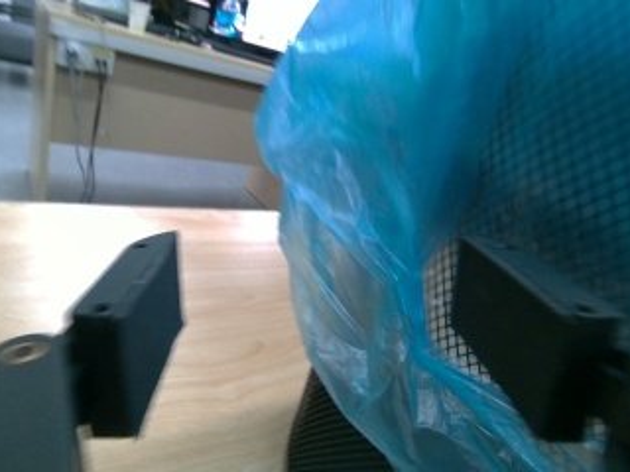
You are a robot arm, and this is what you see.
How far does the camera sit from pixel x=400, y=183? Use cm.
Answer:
Around 12.8 cm
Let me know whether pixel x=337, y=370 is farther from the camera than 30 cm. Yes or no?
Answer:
No
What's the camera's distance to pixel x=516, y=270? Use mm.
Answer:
Around 88 mm
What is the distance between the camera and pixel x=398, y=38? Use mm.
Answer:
Around 121 mm
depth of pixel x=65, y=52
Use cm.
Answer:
Around 126.5 cm
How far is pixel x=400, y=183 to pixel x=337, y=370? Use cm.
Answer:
Around 7.6 cm
